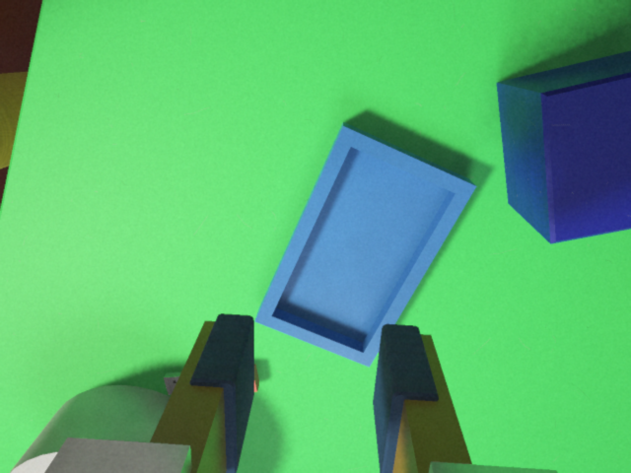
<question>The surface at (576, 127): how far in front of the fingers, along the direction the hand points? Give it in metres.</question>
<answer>0.063 m from the fingertips.</answer>
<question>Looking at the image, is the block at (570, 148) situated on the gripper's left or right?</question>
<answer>Going by the photo, right.</answer>
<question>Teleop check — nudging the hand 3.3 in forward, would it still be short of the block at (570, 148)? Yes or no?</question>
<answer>no</answer>
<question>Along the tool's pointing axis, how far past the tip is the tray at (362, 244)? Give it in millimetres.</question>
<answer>111 mm more.</answer>
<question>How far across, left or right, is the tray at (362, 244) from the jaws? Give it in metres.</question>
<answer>0.018 m to the right.</answer>
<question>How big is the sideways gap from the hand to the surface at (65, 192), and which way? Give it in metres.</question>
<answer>Best guess: 0.126 m to the left.</answer>
